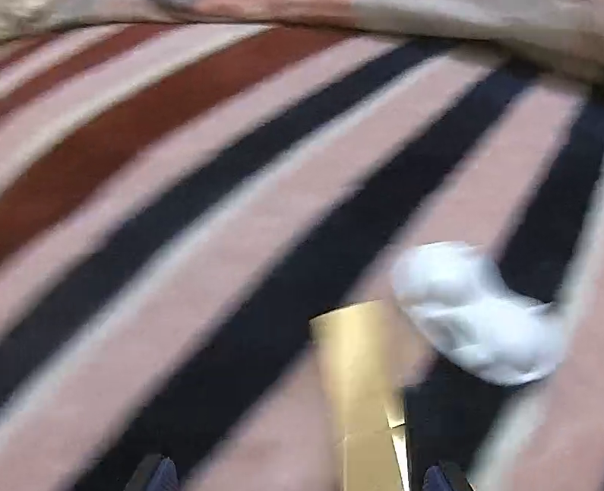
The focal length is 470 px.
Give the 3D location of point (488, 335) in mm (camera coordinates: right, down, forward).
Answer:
(59, 26, 138)

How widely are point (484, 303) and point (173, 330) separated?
0.106 metres

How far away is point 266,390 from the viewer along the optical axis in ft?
0.458

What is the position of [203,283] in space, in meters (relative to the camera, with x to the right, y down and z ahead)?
(-0.036, 0.013, 0.170)

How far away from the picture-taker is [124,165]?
22.9 centimetres

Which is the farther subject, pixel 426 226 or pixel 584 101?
pixel 584 101

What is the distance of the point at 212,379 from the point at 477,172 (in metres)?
0.152

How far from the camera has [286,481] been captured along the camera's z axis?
11.9cm

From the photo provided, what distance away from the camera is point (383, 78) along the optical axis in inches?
11.12

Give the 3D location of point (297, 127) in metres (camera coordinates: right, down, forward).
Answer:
(-0.002, -0.063, 0.242)

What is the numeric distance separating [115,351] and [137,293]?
0.084ft

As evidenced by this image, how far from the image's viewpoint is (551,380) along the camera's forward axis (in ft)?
0.440

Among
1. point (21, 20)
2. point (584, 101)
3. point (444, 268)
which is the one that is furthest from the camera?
point (21, 20)

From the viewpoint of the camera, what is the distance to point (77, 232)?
0.642ft

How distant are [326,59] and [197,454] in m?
0.266

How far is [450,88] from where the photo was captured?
0.901 feet

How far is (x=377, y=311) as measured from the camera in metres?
0.141

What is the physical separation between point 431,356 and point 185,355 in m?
0.081

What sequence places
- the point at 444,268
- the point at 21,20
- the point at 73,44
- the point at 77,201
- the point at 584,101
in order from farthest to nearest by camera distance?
the point at 21,20 > the point at 73,44 > the point at 584,101 > the point at 77,201 > the point at 444,268

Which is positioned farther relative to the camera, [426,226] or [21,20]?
[21,20]

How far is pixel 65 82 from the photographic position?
324 millimetres

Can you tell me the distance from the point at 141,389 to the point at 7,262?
0.104m
